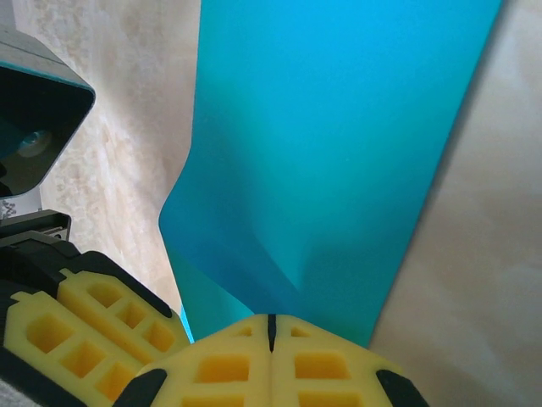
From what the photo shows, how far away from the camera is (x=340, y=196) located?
0.087 m

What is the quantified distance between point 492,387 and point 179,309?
15.2cm

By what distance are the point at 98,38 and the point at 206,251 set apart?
160 millimetres

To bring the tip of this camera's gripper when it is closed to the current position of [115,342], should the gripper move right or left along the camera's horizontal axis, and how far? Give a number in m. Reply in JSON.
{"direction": "left", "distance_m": 0.048}

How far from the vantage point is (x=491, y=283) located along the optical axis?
64 mm

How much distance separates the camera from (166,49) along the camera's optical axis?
0.473 feet

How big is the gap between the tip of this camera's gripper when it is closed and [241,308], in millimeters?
42

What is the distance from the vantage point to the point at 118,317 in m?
0.108

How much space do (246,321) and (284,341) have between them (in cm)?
1.4

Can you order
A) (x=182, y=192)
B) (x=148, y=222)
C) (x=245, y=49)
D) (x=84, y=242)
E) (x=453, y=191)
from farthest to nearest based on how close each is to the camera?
(x=84, y=242) → (x=148, y=222) → (x=182, y=192) → (x=245, y=49) → (x=453, y=191)

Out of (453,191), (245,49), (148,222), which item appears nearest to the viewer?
(453,191)

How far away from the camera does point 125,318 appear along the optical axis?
11.4cm

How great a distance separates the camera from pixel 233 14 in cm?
10.7

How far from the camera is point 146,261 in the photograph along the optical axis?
8.27 inches

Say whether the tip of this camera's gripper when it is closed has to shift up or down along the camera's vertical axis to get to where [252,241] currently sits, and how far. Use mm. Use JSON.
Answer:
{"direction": "up", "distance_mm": 23}

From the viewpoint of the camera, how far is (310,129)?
91mm

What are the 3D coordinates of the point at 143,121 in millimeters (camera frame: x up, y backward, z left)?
(45, -177, 68)

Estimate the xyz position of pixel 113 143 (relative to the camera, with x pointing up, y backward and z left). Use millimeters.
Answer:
(42, -218, 104)

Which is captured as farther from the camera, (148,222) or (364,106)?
(148,222)

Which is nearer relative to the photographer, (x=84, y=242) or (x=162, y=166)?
(x=162, y=166)

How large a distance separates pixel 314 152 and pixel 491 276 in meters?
0.050

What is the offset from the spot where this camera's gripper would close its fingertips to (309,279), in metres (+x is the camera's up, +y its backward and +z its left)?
(0.013, -0.008, -0.011)

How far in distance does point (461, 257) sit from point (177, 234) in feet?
0.427

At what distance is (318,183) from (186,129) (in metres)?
0.076

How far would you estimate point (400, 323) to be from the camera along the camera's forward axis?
3.18 inches

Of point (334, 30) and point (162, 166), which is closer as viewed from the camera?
point (334, 30)

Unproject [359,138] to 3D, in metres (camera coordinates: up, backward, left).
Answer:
(0.017, -0.080, -0.021)
